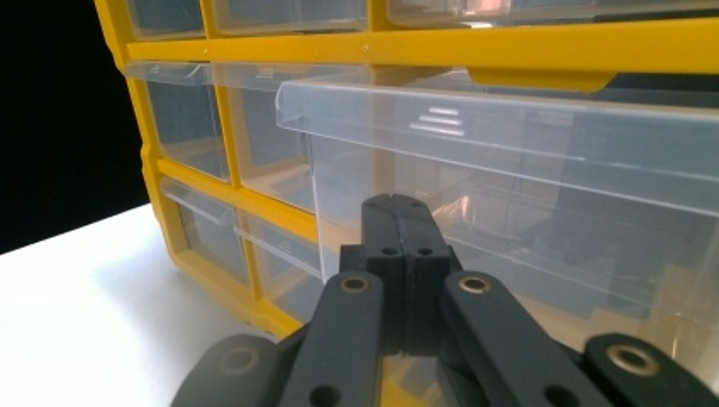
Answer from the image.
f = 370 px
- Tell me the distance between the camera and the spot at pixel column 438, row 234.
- Roughly 9 centimetres
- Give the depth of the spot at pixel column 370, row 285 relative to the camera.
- Roughly 7 centimetres
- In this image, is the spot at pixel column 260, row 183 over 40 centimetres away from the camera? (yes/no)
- No
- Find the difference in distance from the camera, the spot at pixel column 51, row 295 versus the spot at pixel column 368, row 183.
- Roughly 19 centimetres
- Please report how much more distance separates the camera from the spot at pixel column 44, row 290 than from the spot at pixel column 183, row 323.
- Roughly 5 centimetres
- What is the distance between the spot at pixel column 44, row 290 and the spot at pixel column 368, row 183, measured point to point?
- Roughly 38 centimetres
